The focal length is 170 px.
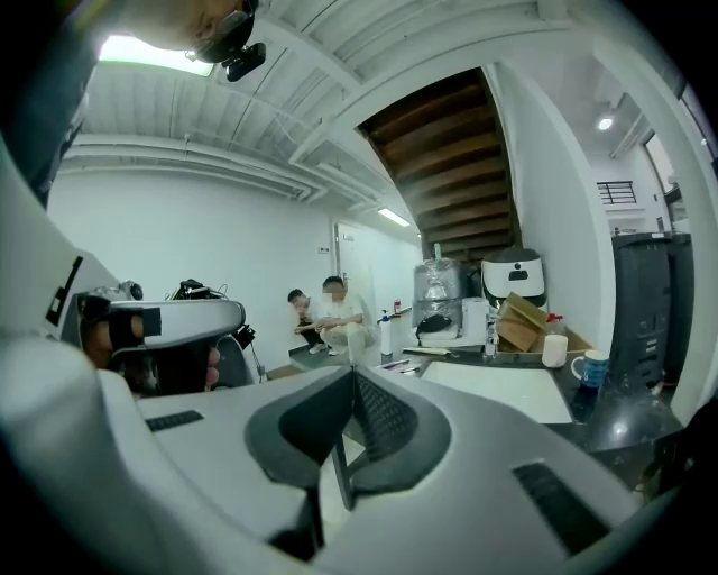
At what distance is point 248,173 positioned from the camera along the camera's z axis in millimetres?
1546

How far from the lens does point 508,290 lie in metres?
1.119

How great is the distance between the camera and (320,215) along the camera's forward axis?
268.2cm

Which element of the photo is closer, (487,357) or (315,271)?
(487,357)

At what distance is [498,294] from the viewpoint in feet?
3.873

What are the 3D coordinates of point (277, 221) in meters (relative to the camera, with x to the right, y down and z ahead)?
(-1.051, -0.833, 2.116)

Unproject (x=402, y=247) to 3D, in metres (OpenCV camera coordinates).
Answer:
(1.388, -1.046, 4.838)

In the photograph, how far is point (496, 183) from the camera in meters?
1.409

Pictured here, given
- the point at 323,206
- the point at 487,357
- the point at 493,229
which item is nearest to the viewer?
the point at 487,357

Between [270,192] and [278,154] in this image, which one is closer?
[278,154]

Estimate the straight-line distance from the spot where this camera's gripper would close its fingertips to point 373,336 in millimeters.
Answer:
1685

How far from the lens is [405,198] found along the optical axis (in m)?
1.939

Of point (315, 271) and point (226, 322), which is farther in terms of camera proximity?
point (315, 271)

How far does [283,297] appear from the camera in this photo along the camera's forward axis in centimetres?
210.0

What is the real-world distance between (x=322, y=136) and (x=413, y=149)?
0.946 meters

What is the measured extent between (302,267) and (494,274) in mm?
2270

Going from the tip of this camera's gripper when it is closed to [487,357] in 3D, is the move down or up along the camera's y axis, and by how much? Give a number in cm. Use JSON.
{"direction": "down", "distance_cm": 24.7}

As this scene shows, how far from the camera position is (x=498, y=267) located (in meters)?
1.195

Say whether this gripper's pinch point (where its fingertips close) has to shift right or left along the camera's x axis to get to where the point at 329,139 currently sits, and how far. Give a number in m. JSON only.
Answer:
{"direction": "left", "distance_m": 0.255}

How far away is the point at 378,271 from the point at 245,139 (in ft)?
10.798

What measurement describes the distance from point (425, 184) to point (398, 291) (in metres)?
3.017

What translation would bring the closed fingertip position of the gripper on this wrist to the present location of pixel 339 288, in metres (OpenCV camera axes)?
(-0.160, 0.000, 1.680)

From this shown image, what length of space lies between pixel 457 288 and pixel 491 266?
39.4cm

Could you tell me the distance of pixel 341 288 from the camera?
70.94 inches

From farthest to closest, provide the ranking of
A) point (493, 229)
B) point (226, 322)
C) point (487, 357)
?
point (493, 229) > point (487, 357) > point (226, 322)

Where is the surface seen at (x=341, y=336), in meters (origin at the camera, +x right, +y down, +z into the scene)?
(-0.142, 0.561, 1.733)

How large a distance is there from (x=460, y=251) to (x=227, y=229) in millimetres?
3194
